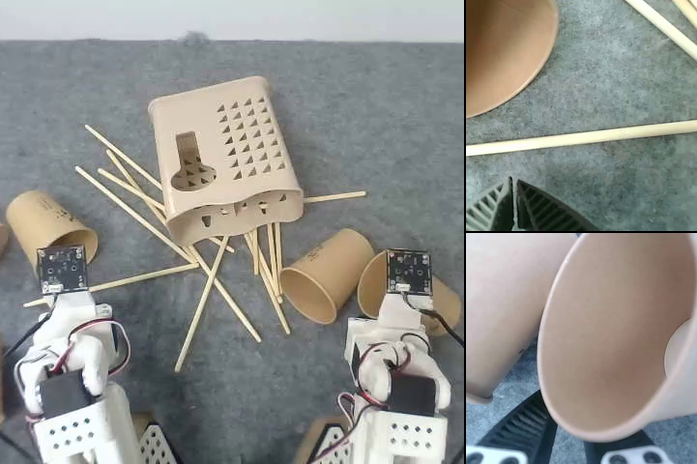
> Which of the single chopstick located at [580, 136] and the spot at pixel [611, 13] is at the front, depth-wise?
single chopstick located at [580, 136]
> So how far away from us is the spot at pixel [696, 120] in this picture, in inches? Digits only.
6.3
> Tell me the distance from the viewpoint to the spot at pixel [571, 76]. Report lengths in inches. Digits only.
6.6
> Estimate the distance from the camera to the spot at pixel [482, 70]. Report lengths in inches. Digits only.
6.5
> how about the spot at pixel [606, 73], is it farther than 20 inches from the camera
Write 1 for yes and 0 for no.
0
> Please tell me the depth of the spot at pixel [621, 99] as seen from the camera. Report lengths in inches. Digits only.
6.4
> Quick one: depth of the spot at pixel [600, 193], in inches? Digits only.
5.9
